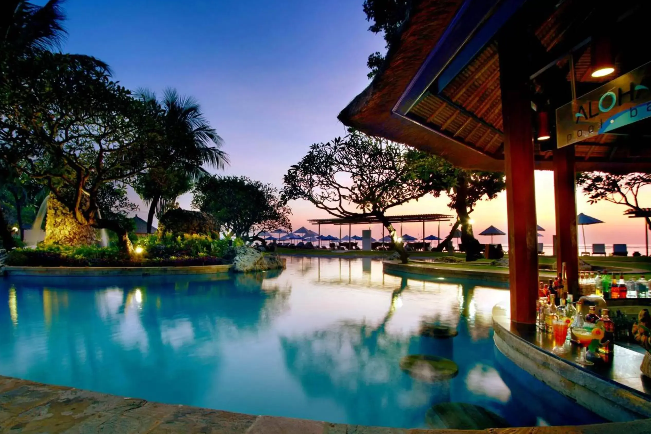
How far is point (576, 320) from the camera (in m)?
2.746
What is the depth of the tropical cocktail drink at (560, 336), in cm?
281.8
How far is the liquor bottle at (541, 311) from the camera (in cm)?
337.7
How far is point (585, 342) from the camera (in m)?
2.607
